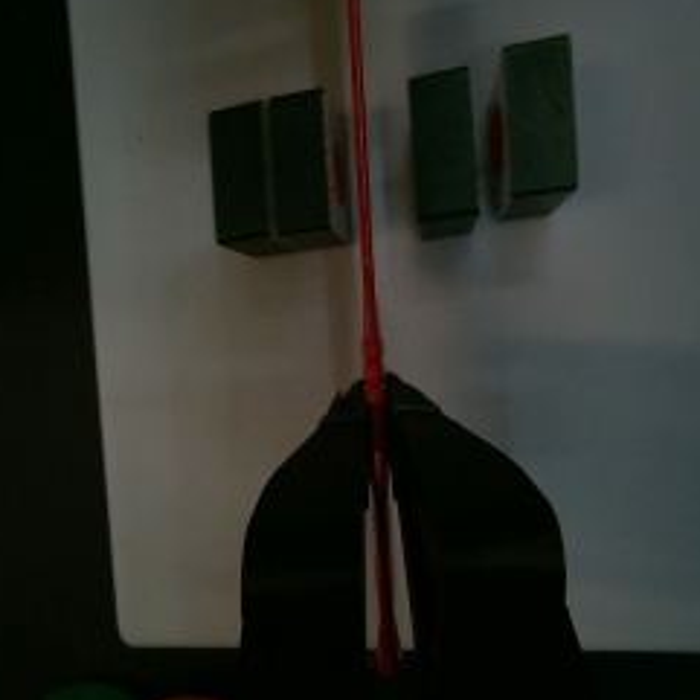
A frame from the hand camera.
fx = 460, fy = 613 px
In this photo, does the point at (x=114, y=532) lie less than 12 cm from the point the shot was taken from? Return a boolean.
false
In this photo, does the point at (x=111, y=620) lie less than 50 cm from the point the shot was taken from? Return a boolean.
true
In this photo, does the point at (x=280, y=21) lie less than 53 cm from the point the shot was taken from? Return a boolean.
true
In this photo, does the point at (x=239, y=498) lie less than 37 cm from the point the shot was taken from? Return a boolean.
true
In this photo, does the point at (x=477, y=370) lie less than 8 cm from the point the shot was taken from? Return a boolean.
false
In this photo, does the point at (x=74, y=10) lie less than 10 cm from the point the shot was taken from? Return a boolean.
false
